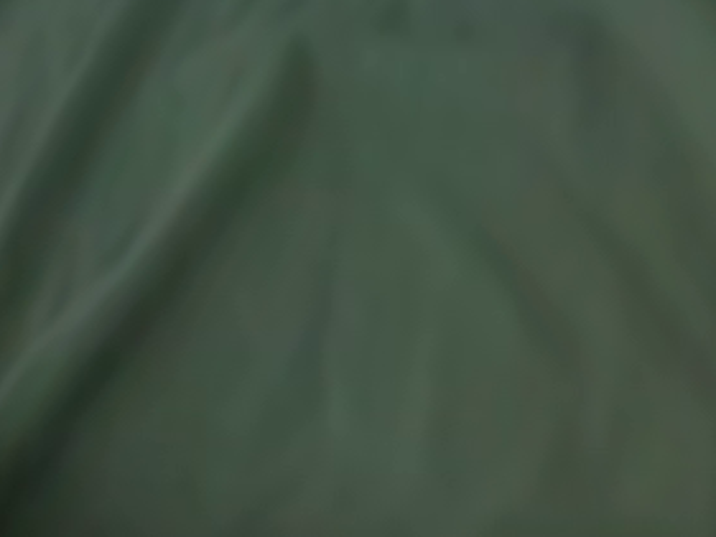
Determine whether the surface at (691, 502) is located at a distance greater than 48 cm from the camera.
no
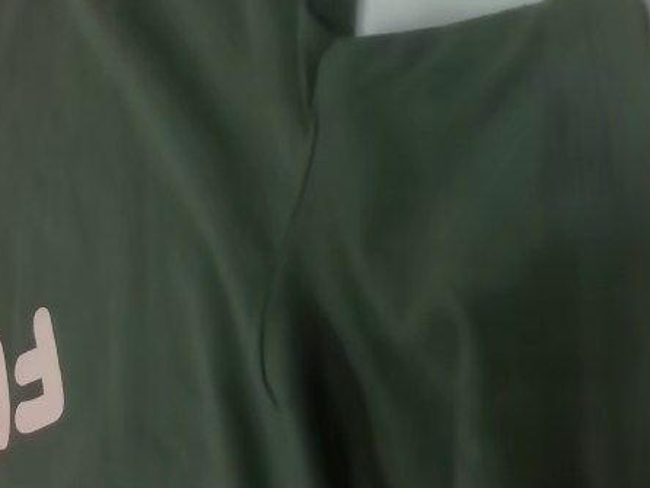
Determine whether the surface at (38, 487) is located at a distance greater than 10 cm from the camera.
yes
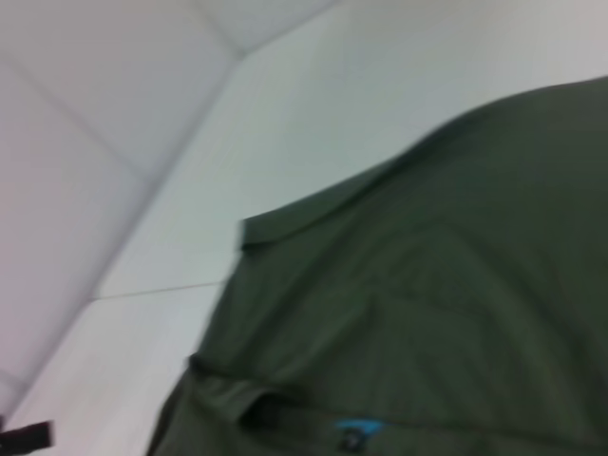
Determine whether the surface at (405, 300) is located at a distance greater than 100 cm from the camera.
no
